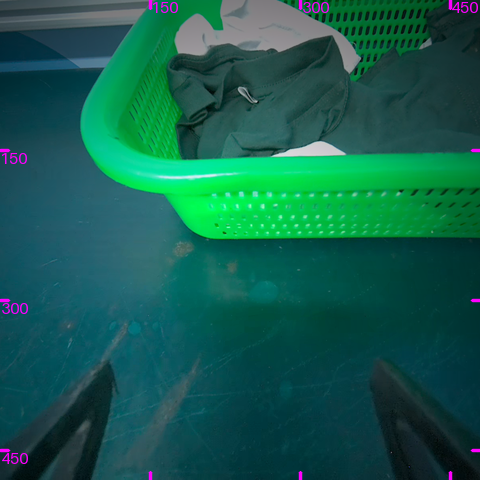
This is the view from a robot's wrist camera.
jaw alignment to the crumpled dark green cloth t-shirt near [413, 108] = right 14.1 cm, then up 6.9 cm
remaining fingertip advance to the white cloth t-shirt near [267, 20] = 26.4 cm
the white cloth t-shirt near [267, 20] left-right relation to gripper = right
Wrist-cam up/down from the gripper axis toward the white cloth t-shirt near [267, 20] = up
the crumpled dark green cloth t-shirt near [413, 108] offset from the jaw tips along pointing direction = 16.5 cm
